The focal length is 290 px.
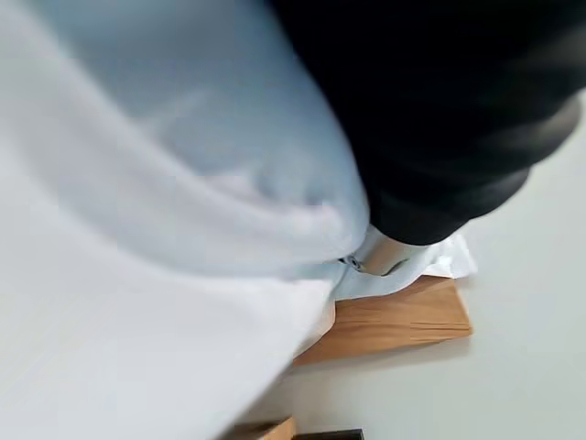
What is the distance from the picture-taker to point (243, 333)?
3.87 inches

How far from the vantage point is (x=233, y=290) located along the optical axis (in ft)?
0.306

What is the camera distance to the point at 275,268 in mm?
101

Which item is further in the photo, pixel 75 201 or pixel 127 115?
pixel 127 115

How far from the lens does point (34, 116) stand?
8.2 centimetres

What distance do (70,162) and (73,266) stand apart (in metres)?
0.031

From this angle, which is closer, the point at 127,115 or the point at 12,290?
the point at 12,290

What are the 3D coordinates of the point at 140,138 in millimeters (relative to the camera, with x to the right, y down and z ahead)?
(-41, -25, 74)

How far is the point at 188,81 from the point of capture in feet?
0.298

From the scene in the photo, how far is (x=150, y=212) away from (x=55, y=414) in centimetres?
5.0

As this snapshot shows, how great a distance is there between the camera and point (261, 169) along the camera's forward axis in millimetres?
97

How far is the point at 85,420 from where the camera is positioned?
68 millimetres

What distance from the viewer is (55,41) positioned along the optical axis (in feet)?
0.236

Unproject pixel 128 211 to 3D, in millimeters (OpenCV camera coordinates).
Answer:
(-43, -6, 72)

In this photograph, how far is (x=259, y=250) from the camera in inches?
3.62

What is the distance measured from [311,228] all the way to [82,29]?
8.4 centimetres

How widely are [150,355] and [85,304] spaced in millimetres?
22

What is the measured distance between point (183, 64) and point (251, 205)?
48mm

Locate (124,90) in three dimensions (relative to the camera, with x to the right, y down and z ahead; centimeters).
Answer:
(-5.6, -4.7, 9.2)

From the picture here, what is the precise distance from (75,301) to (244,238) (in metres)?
0.044
